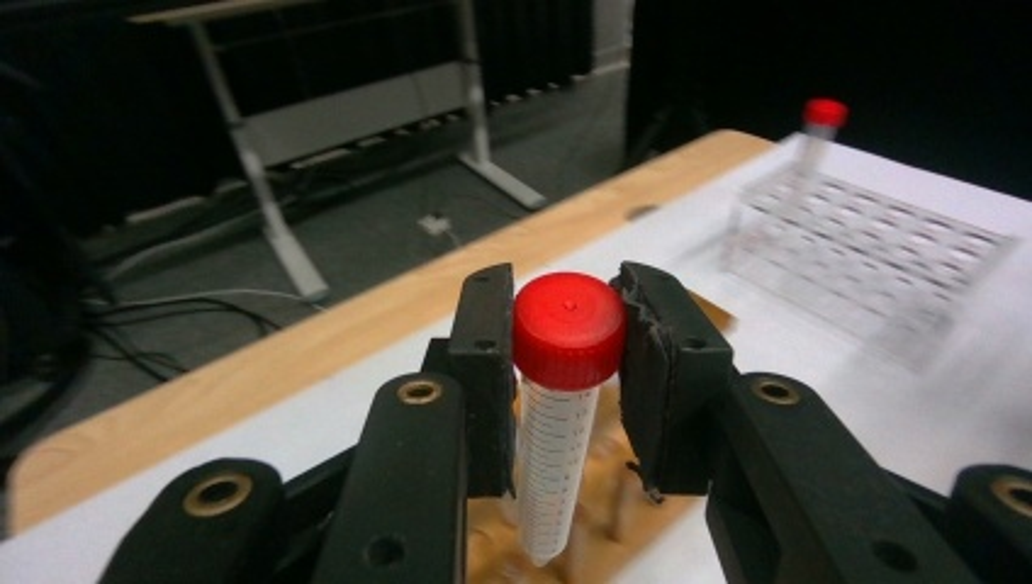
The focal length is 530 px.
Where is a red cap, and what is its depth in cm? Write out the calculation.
Position in the image: (568, 310)
Edge pixels: (569, 273), (569, 390)
Apparent span = 390 - 273 = 117 px
Actual span: about 1.9 cm
Distance from the camera = focal length * actual span / apparent span = 530 * 1.9 / 117 = 8.6 cm
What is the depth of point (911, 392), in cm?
33.4
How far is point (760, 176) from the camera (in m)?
0.565
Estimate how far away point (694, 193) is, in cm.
54.4
